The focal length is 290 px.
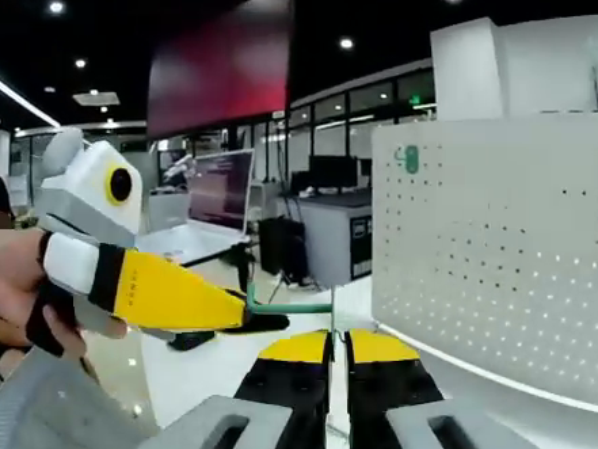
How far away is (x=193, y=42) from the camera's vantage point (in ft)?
2.332

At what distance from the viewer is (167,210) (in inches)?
150.76

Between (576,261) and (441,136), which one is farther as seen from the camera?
(441,136)

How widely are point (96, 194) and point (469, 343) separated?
47.0cm

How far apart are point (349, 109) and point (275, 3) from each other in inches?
171.97

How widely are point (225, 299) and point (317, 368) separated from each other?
4.3cm

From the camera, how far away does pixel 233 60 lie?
0.640 meters

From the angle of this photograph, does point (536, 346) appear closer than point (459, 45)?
Yes

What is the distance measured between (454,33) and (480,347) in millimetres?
2998

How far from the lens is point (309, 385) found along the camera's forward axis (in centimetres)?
7.0

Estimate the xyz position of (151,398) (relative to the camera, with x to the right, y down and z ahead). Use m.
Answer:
(-0.223, 0.256, 0.322)

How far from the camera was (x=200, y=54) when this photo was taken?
0.701 meters

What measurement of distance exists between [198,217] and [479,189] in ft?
2.757

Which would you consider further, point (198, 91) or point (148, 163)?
point (148, 163)

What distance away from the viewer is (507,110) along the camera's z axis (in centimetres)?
198.8

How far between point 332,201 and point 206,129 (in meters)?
2.056

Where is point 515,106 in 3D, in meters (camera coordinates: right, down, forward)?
(1.997, -1.073, 1.930)

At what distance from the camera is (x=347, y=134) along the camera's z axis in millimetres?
4649

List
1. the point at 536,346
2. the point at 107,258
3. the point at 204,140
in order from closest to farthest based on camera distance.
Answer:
1. the point at 107,258
2. the point at 536,346
3. the point at 204,140

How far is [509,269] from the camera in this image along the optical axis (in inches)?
11.34

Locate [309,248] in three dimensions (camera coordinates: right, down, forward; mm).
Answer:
(102, 236, 2763)

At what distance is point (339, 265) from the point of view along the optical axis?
248.7 centimetres

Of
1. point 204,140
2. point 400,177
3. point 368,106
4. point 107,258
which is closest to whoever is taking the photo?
point 107,258
